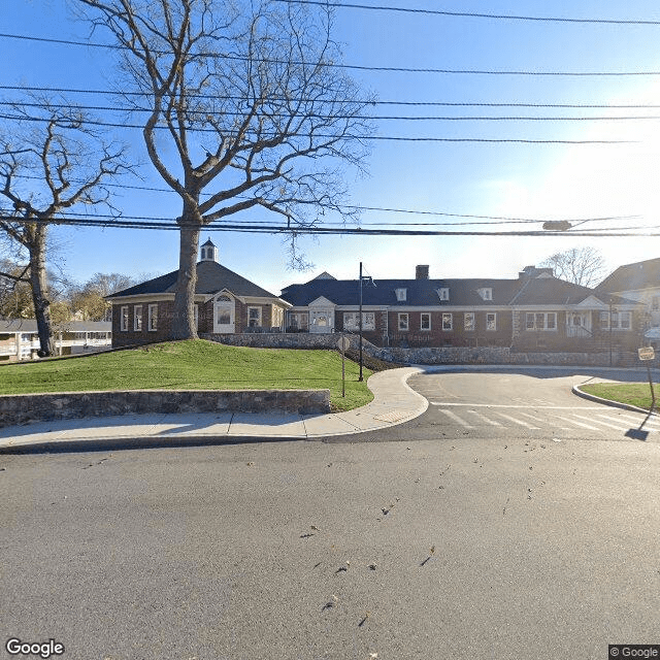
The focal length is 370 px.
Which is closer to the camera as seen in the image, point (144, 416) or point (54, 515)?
point (54, 515)

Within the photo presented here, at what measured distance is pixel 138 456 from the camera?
6.75 meters

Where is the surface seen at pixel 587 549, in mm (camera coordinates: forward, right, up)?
(3766, 2622, -2233)

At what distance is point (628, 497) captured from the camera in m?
5.05

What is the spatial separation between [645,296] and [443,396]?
48.1 meters

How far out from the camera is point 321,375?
16172 millimetres

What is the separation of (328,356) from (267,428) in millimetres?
14078

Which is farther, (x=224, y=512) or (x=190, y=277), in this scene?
(x=190, y=277)

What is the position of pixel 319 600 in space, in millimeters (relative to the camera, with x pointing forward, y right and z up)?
(3000, -88, -2198)

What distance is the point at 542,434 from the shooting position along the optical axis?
8562 mm

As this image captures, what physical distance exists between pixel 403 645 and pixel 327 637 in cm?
53

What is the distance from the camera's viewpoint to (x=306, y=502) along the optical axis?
479 centimetres

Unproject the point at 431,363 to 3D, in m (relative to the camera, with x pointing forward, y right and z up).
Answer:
(30.08, 8.27, -2.73)

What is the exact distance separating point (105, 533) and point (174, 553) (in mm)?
959

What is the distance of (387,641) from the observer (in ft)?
8.52

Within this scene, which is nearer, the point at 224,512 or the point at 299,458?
the point at 224,512

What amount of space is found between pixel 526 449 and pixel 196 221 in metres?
17.1

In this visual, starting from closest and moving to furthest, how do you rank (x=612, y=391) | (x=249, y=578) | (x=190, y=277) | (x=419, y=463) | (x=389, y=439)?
1. (x=249, y=578)
2. (x=419, y=463)
3. (x=389, y=439)
4. (x=612, y=391)
5. (x=190, y=277)

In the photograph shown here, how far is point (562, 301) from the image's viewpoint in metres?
35.2

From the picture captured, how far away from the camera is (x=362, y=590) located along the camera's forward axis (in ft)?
10.3

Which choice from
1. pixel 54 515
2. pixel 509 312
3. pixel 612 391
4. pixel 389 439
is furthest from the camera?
pixel 509 312

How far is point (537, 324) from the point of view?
35562 millimetres

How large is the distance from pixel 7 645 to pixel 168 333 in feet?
81.6
